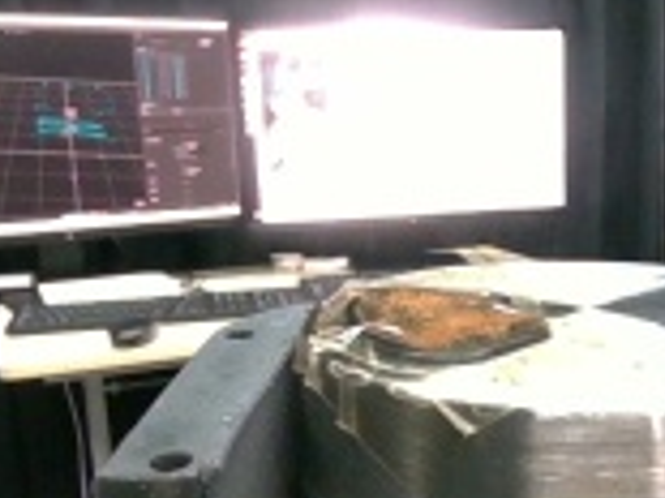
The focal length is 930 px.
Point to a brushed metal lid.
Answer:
(607, 388)

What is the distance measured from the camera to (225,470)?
7.5 centimetres

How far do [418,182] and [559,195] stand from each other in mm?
328

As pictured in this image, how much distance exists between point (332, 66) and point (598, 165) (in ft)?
2.540

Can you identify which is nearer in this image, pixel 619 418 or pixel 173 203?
pixel 619 418

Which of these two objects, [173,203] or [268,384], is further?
[173,203]

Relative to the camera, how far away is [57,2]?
1.948 metres

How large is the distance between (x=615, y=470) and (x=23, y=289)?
1.863m

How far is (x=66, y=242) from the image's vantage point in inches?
73.30

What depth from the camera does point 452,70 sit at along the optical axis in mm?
1970

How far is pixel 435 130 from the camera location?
198.1 centimetres

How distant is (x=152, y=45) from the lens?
1850mm

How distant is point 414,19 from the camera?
218.3 cm

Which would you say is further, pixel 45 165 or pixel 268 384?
pixel 45 165

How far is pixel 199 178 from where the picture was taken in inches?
74.88

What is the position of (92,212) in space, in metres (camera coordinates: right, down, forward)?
(-0.433, -0.063, 1.829)

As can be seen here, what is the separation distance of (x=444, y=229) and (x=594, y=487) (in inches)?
82.74

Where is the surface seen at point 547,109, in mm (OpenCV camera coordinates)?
(471, -304, 2015)
